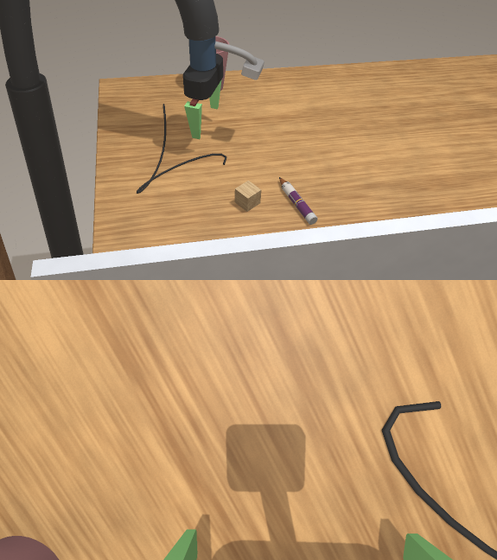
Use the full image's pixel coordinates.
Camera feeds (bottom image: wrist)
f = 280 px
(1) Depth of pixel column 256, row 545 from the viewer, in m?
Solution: About 0.181 m.
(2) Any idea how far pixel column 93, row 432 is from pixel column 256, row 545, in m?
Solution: About 0.125 m.
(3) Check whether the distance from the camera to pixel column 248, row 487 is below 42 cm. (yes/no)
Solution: Yes.
